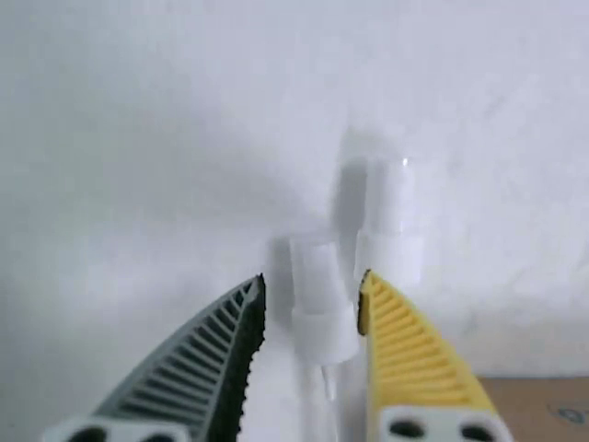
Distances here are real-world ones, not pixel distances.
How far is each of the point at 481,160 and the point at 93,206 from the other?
141 millimetres

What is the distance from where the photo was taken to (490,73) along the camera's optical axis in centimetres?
14.7

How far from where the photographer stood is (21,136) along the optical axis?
0.476 ft

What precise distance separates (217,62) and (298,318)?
0.316 ft

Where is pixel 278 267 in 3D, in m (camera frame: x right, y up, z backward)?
(-0.006, -0.016, -0.154)

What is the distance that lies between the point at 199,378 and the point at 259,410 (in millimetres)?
79

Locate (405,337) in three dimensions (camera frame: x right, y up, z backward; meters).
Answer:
(0.027, -0.028, -0.102)

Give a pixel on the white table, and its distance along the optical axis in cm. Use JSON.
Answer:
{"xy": [137, 138], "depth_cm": 14.7}

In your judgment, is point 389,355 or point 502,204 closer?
point 389,355

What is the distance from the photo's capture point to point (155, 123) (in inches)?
5.75

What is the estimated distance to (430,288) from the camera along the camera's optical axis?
0.16m

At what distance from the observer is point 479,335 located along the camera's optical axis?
0.16 meters

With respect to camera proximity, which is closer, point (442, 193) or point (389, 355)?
point (389, 355)

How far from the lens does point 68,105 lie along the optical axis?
144 mm

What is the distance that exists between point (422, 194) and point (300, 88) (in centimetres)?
5.8

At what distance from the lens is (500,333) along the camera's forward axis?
0.522 feet

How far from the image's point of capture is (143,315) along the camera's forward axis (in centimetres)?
15.4
